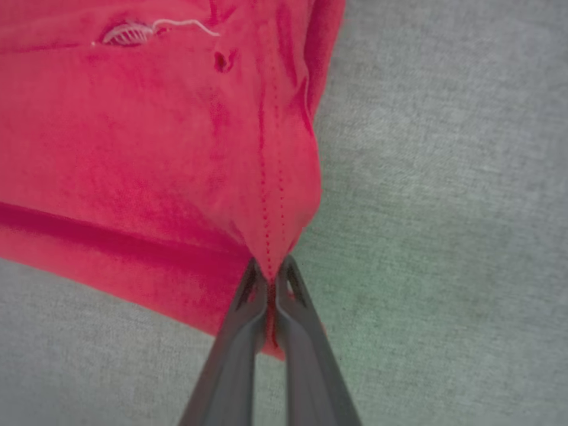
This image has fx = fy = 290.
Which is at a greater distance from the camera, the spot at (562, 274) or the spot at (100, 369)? the spot at (100, 369)
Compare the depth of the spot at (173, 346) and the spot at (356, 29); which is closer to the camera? the spot at (356, 29)
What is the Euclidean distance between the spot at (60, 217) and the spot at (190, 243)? approx. 6.2cm
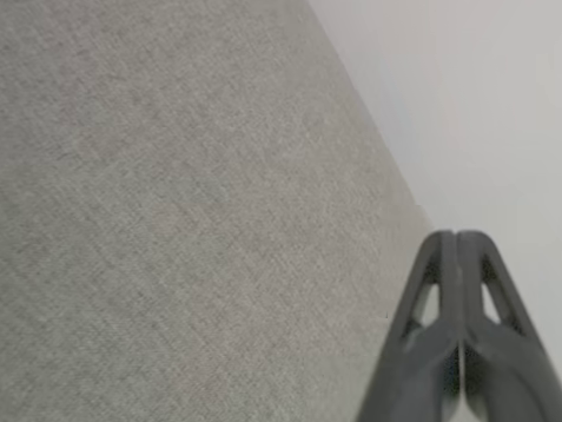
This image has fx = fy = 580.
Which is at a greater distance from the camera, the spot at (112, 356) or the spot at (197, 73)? the spot at (197, 73)
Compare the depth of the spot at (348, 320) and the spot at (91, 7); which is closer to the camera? the spot at (91, 7)
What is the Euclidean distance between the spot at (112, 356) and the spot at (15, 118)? approx. 7.9cm
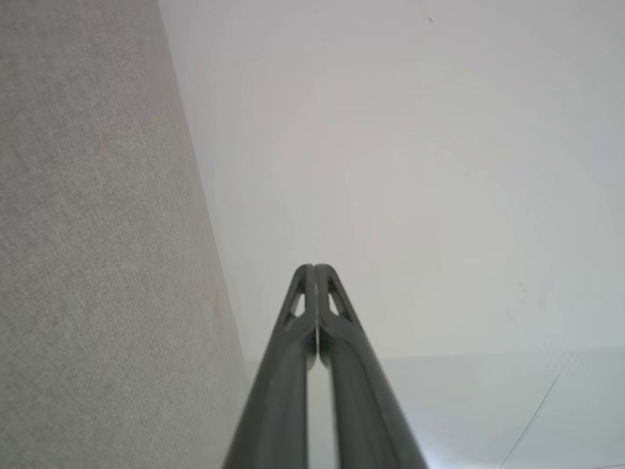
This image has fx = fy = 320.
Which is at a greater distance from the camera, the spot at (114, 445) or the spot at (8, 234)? the spot at (114, 445)
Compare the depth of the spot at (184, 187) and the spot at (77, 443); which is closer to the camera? the spot at (77, 443)
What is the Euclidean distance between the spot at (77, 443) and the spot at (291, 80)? approx. 49.3cm
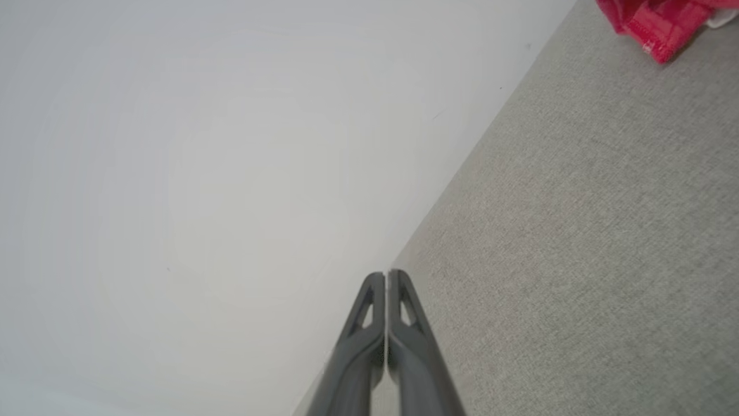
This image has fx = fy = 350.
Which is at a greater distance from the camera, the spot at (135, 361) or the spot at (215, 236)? the spot at (135, 361)
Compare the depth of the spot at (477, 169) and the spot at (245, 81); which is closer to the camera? the spot at (477, 169)
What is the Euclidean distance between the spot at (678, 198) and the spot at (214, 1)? approx. 54.4cm
